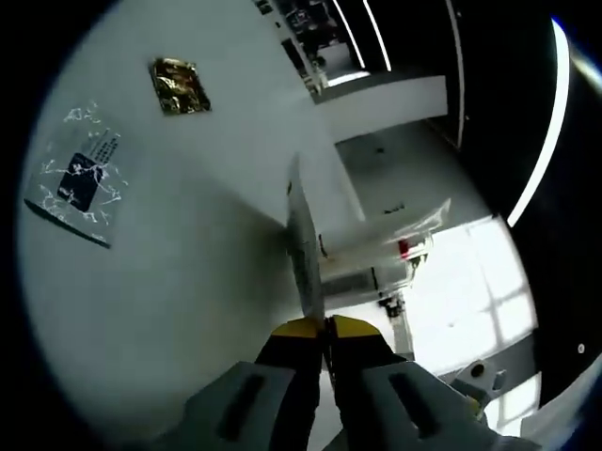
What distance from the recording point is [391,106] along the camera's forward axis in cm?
223.9

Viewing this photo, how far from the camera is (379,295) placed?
0.223 meters

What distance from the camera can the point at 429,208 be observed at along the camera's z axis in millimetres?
186

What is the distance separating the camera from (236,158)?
16.7 centimetres

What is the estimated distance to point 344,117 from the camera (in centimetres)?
242.3

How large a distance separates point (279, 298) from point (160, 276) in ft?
0.374

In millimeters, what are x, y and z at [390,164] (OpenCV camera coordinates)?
(1112, -1059, 2906)

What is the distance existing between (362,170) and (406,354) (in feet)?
8.758

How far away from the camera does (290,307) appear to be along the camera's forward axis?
0.184m

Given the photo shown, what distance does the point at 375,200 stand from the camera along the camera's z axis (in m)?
2.755

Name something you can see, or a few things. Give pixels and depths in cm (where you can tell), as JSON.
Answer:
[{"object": "gold sachet", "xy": [179, 86]}, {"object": "table", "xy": [188, 282], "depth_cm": 9.0}, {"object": "blue label", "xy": [77, 183]}]

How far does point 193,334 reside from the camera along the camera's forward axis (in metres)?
0.080

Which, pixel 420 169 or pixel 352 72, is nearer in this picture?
pixel 420 169

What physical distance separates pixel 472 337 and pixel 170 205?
2594 millimetres

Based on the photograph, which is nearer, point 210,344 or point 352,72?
point 210,344

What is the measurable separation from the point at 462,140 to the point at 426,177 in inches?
42.20

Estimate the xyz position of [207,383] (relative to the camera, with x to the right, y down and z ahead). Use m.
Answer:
(-0.063, 0.084, 0.072)

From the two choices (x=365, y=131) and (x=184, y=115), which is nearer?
(x=184, y=115)
